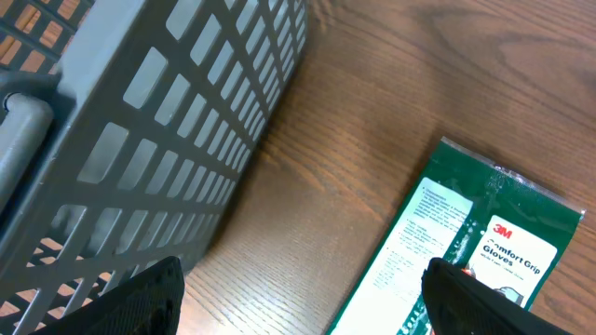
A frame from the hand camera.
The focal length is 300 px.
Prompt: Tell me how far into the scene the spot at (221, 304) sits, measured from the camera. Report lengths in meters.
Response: 0.334

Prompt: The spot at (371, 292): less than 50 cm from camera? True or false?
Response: True.

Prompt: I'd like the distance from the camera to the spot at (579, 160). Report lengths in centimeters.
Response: 31.8

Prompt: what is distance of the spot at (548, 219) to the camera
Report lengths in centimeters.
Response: 27.3

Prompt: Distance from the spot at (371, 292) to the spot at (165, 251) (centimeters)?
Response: 19.1

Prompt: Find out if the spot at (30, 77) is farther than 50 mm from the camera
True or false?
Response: True.

